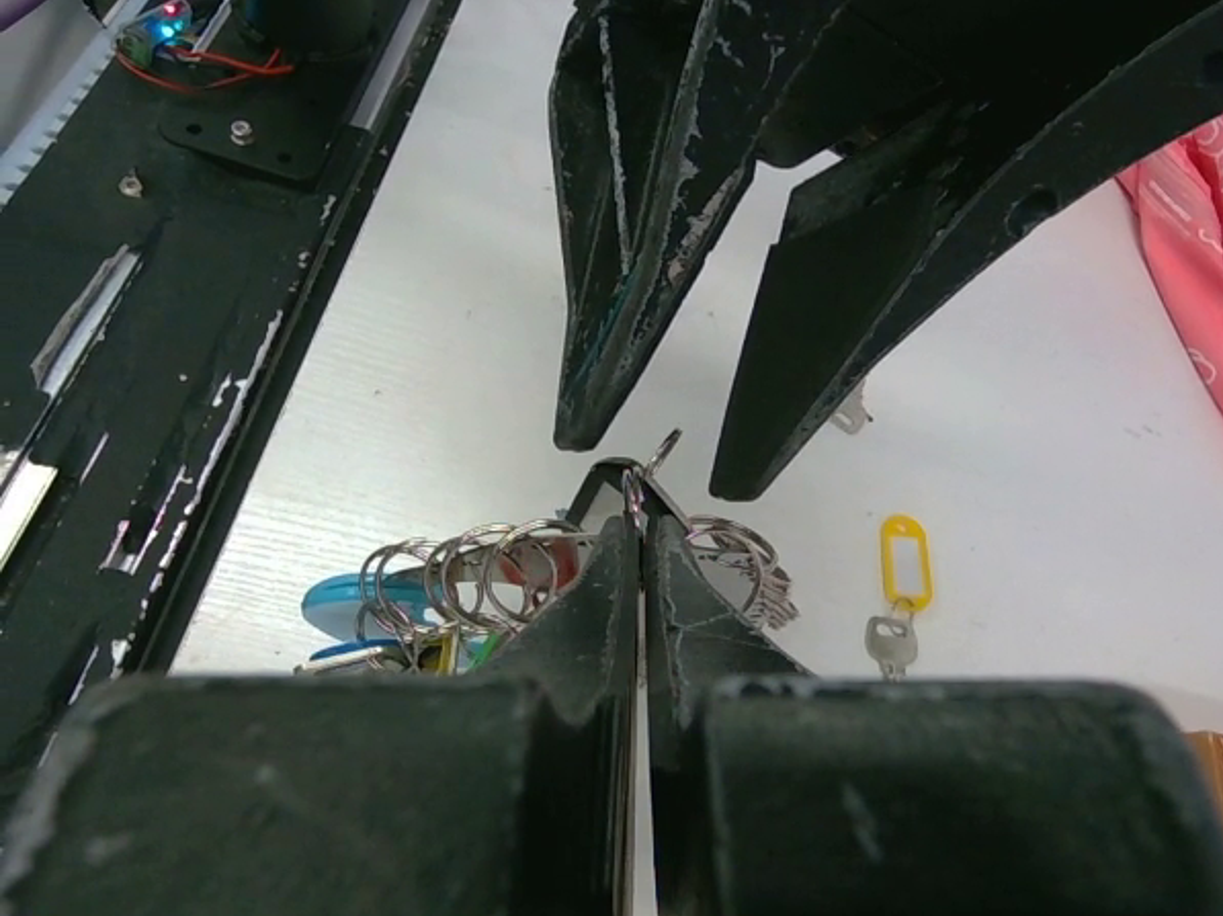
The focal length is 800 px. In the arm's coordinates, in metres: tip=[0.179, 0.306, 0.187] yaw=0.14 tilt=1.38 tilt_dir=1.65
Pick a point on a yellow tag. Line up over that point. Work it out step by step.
Yellow tag: pixel (902, 566)
Spot straight below the gripper: (498, 697)
Error right in the image: about 0.183 m
Error up in the image: about 0.067 m
Image right, in the arm's axes = (cos(yaw), sin(yaw)) = (cos(0.14), sin(0.14)) = (0.990, 0.140)
Image up, in the arm's axes = (-sin(yaw), cos(yaw)) = (-0.140, 0.990)
Move = error right * image right + error up * image up = 0.183 * (0.990, 0.140) + 0.067 * (-0.140, 0.990) = (0.172, 0.092) m
Target = tip + move = (0.179, 0.306) + (0.172, 0.092) = (0.351, 0.398) m
Length of the move = sqrt(0.172^2 + 0.092^2) = 0.195 m
Lined up to begin with (within 0.02 m)? 0.195 >= 0.02, so no
